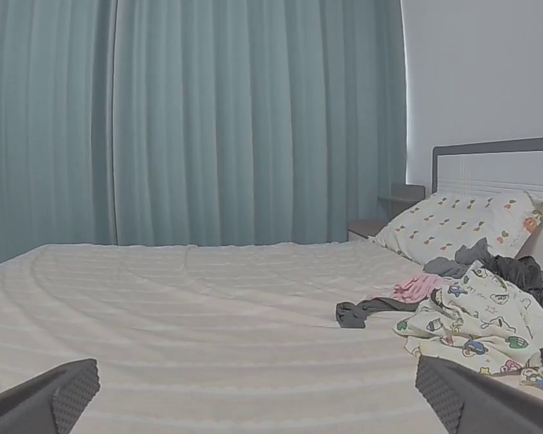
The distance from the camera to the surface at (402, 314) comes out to 79cm.
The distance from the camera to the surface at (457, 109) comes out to 141cm.
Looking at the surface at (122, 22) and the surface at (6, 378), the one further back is the surface at (122, 22).
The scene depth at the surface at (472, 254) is 88cm.
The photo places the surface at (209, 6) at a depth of 164cm.
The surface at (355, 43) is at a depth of 180cm.
